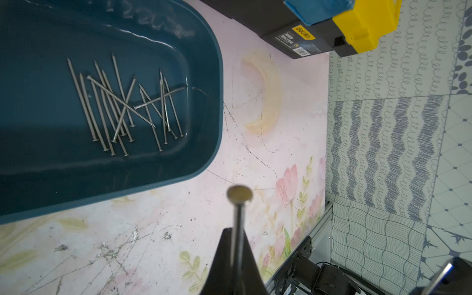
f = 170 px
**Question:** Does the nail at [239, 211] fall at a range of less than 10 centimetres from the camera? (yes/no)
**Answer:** Yes.

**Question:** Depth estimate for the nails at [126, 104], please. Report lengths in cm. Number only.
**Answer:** 18.4

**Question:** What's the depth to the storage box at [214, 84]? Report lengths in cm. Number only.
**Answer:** 20.6

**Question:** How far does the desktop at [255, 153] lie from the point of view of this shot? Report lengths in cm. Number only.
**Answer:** 34.7

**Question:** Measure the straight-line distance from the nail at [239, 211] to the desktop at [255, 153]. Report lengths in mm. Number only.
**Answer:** 285

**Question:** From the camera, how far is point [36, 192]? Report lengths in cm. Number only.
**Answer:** 13.1

